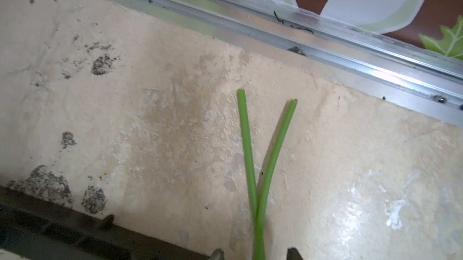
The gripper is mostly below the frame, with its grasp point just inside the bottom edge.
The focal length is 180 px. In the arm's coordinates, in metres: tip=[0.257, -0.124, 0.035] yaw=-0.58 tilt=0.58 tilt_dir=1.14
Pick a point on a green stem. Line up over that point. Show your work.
Green stem: at (261, 204)
Where the gripper would land: (258, 243)
Gap right in the picture ≈ 0.002 m
Gap up in the picture ≈ 0.023 m
Picture right, in the arm's axes = (cos(yaw), sin(yaw)) = (cos(-0.58), sin(-0.58)) = (0.836, -0.548)
Picture up, in the arm's axes = (-sin(yaw), cos(yaw)) = (0.548, 0.836)
Move = gap right × picture right + gap up × picture up = 0.002 × (0.836, -0.548) + 0.023 × (0.548, 0.836) = (0.014, 0.018) m
New position = tip + move = (0.257, -0.124) + (0.014, 0.018) = (0.271, -0.106) m
Length of the move = √(0.014² + 0.018²) = 0.023 m
Lined up before moving (within 0.02 m)? 0.023 ≥ 0.02, so no
